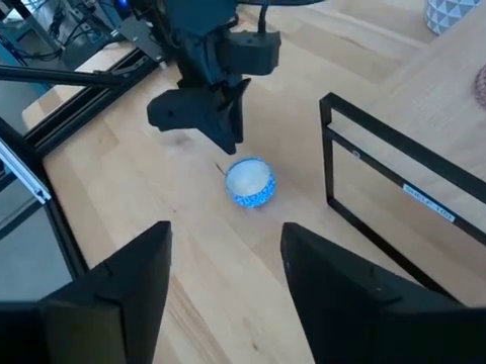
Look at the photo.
Find the left/right offset of the long black-framed stand near column 476, row 187 relative to the tips of the gripper. 0.143 meters right
How far does the hand need to go straight ahead to be even with the long black-framed stand near column 476, row 187? 0.073 meters
